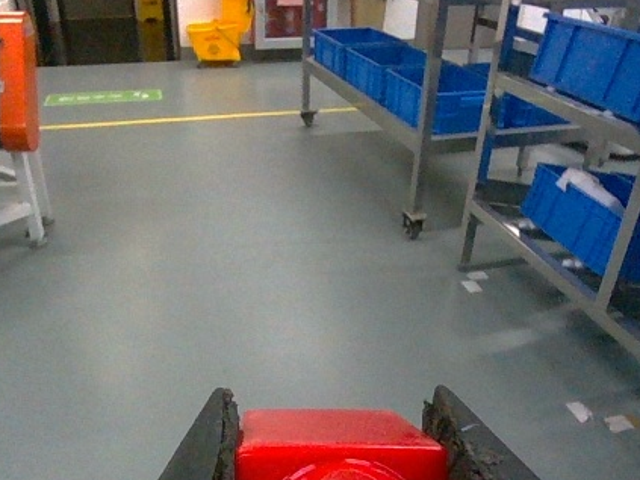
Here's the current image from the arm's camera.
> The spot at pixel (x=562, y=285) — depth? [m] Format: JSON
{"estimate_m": 1.65}
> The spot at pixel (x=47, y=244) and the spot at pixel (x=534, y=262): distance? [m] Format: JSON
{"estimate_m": 1.72}
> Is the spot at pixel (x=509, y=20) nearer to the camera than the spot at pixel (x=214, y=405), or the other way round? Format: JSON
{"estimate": "spot at pixel (x=214, y=405)"}
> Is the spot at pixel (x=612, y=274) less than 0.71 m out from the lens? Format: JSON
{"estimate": false}
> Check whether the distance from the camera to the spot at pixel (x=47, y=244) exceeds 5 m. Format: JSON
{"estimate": false}
